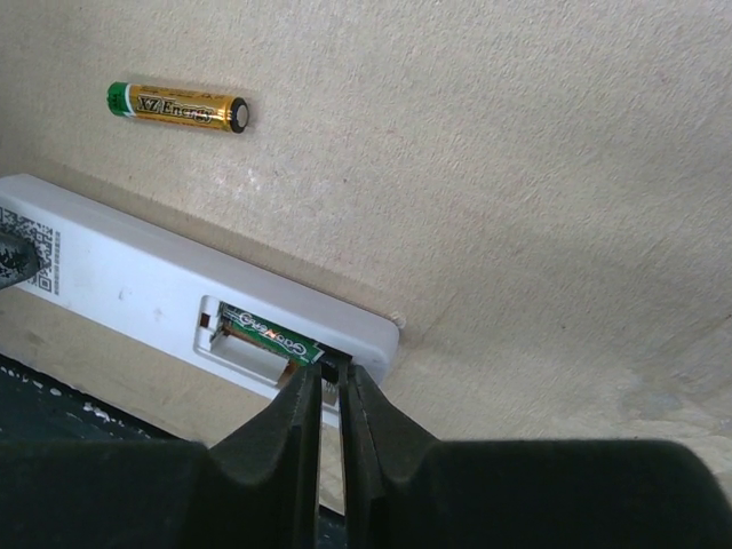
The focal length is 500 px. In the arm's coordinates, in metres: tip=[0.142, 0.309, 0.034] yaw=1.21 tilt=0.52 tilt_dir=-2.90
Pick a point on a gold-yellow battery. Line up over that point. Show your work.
Gold-yellow battery: pixel (198, 109)
Spot straight below the gripper: (337, 359)
Gap right in the picture: about -0.043 m
Gap up in the picture: about 0.071 m
Picture right, in the arm's axes = (cos(yaw), sin(yaw)) = (cos(1.21), sin(1.21)) = (0.353, 0.936)
Picture up, in the arm's axes = (-sin(yaw), cos(yaw)) = (-0.936, 0.353)
Move = gap right * picture right + gap up * picture up = -0.043 * (0.353, 0.936) + 0.071 * (-0.936, 0.353) = (-0.082, -0.015) m
New position = tip + move = (0.142, 0.309) + (-0.082, -0.015) = (0.060, 0.294) m
Length of the move = sqrt((-0.082)^2 + (-0.015)^2) = 0.083 m
Lined up already (within 0.02 m)? 0.083 >= 0.02, so no
